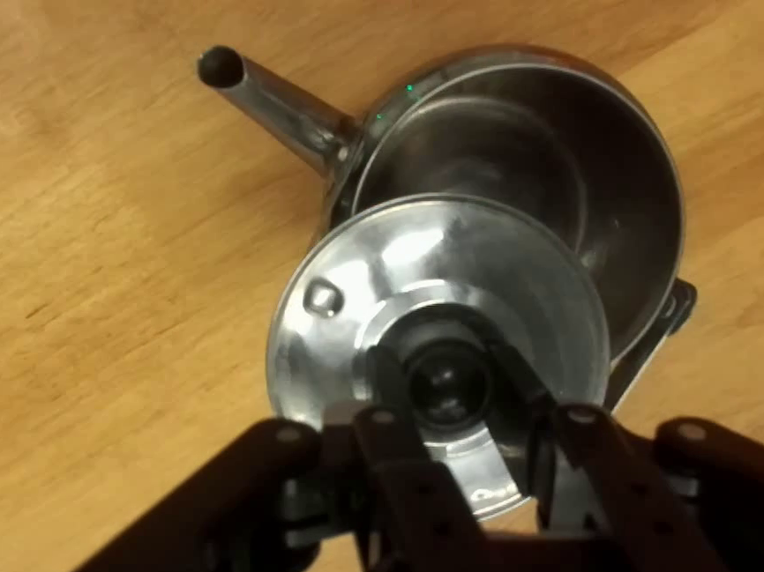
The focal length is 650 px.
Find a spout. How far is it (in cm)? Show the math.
Position in the image: (304, 122)
Edge pixels: (259, 123), (289, 84)
Span in pixels = sqrt((289 - 259)^2 + (123 - 84)^2) = 49 px
True span ≈ 1.5 cm
Depth = focal length * true span / span in pixels = 650 * 1.5 / 49 = 19.9 cm
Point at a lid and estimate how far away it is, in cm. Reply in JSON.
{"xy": [434, 252], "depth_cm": 17.5}
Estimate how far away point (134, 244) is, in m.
0.262
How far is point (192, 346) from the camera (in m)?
0.271
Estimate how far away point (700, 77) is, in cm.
24.7
